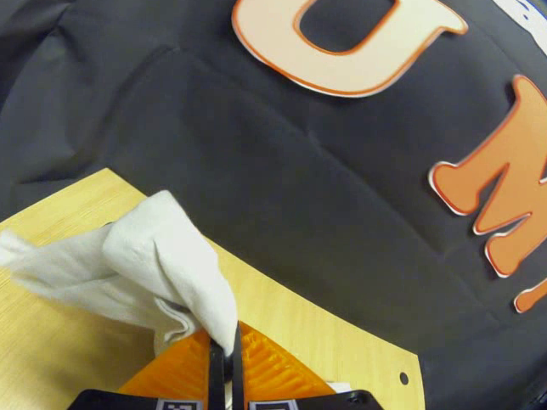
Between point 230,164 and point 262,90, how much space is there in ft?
0.502

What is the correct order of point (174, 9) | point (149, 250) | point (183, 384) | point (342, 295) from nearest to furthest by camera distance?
point (183, 384) < point (149, 250) < point (174, 9) < point (342, 295)

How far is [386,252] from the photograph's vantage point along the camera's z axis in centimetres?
48.4

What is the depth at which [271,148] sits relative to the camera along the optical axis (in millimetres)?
428

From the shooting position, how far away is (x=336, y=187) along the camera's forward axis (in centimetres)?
43.7

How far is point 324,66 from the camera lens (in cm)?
33.7

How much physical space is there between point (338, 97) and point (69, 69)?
445 mm

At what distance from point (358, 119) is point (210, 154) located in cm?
25.3

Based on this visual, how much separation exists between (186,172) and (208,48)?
257mm

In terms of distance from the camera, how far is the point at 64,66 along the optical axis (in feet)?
0.997

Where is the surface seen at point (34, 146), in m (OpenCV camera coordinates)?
(-0.433, -0.131, 0.347)

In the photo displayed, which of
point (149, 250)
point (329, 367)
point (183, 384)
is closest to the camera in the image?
point (183, 384)

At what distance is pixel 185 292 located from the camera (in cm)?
11.7

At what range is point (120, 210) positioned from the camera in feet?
1.546

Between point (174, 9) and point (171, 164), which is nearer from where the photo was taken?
point (174, 9)

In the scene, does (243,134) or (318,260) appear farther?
(318,260)

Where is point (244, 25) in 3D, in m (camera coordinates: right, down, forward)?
(-0.028, -0.301, 0.319)

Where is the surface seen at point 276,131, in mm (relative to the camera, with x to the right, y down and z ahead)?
(7, -130, 409)

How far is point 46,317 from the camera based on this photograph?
22.2cm

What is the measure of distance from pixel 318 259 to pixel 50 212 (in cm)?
51.6

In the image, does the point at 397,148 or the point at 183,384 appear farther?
the point at 397,148

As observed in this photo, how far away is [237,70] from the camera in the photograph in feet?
1.194

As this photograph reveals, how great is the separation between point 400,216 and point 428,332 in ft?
1.368
